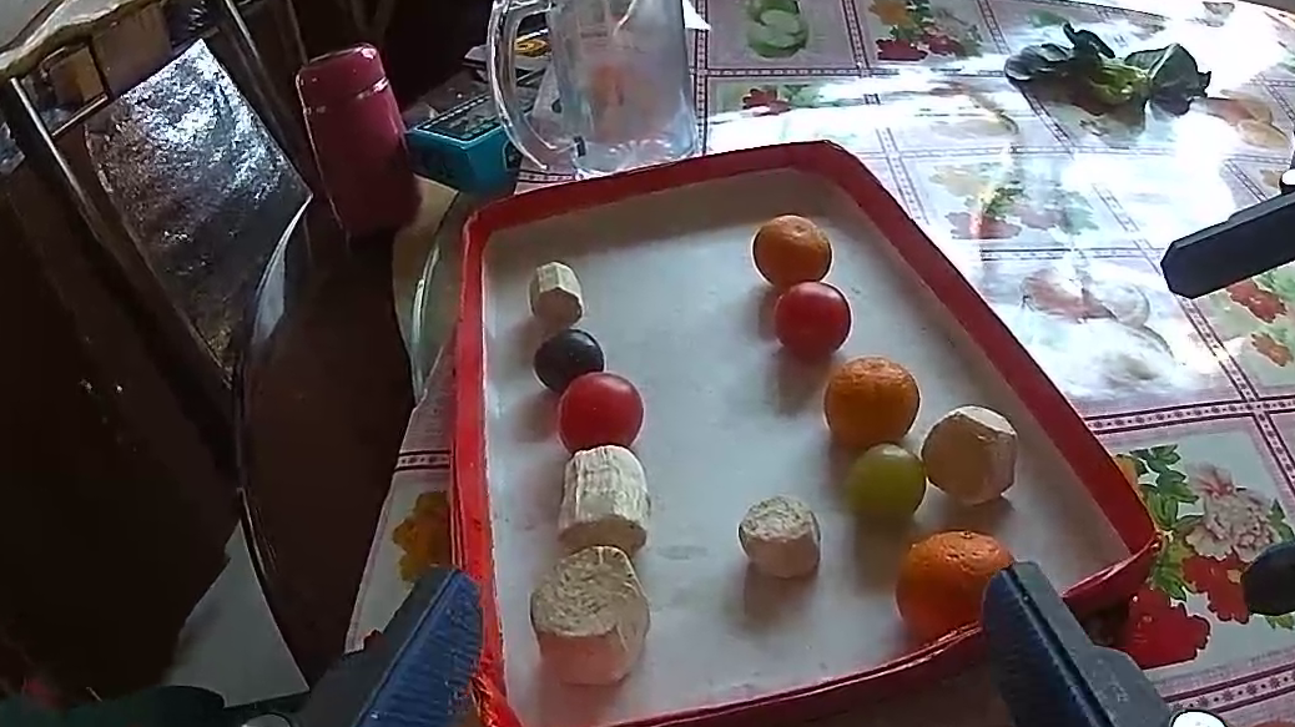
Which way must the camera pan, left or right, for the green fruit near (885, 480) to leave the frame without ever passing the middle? Left
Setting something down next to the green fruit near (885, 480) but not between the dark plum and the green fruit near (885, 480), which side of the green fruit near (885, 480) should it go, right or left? Right
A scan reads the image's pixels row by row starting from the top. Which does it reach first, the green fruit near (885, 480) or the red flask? The red flask
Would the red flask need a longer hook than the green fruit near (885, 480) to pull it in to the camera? Yes
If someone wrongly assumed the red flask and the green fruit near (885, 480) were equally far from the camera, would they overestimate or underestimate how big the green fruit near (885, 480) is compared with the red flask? Overestimate
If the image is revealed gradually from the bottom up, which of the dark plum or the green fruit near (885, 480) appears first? The green fruit
